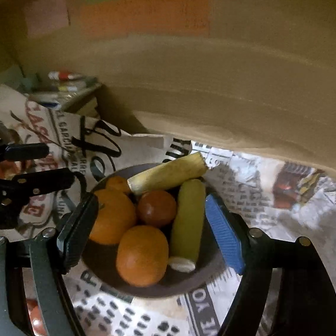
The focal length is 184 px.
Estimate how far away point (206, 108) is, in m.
0.264
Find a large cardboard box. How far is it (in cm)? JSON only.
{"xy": [245, 87], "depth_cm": 21.6}
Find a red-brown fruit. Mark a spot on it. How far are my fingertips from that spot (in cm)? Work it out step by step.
Where the fingertips would meet: pixel (152, 201), depth: about 12.9 cm
Red-brown fruit: pixel (157, 208), depth: about 19.7 cm
Ahead = object depth - fingertip depth = 19.7 - 12.9 = 6.8 cm
Right of the fingertips: about 0.6 cm
Down from the fingertips: about 2.8 cm
Total distance = sqrt(ahead^2 + right^2 + down^2) = sqrt(6.8^2 + 0.6^2 + 2.8^2) = 7.4 cm
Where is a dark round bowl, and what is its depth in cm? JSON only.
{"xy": [97, 262], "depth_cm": 17.5}
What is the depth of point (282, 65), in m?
0.170
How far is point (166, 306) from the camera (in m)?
0.145
